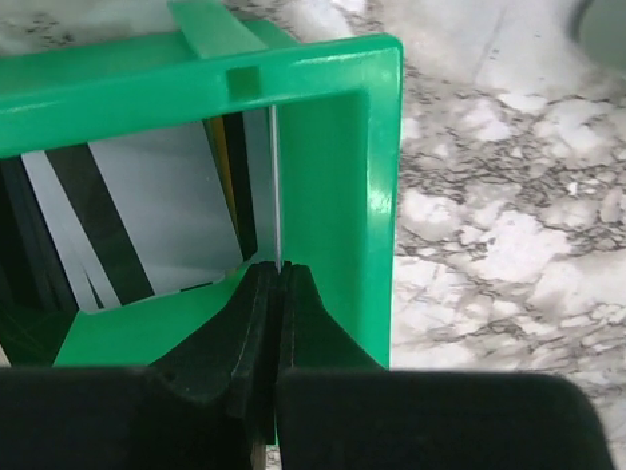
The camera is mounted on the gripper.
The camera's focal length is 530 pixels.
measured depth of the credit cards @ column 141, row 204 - 0.173 m
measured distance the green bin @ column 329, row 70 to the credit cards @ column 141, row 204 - 0.095 m
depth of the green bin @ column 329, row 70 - 0.104 m
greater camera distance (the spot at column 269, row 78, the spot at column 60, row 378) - the spot at column 269, row 78
